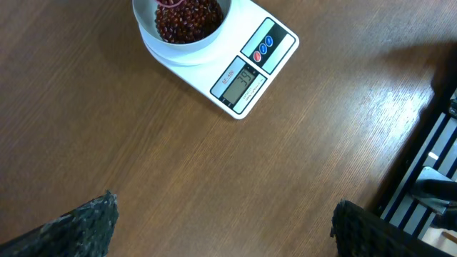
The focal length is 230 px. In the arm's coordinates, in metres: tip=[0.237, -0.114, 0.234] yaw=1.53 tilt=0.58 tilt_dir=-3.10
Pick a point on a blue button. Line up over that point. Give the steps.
Blue button: pixel (268, 40)
Where the gripper would land: (236, 172)
Error right in the picture ~ 0.046 m
Error up in the picture ~ 0.192 m
Picture right, in the arm's axes = (cos(yaw), sin(yaw)) = (cos(1.53), sin(1.53)) = (0.041, 0.999)
Picture up, in the arm's axes = (-sin(yaw), cos(yaw)) = (-0.999, 0.041)
Move = error right * picture right + error up * picture up = 0.046 * (0.041, 0.999) + 0.192 * (-0.999, 0.041) = (-0.190, 0.054) m
Target = tip + move = (0.237, -0.114) + (-0.190, 0.054) = (0.047, -0.060) m
Distance to move = sqrt((-0.190)**2 + 0.054**2) = 0.198 m
Lined up before moving (within 0.02 m)? 0.198 >= 0.02, so no
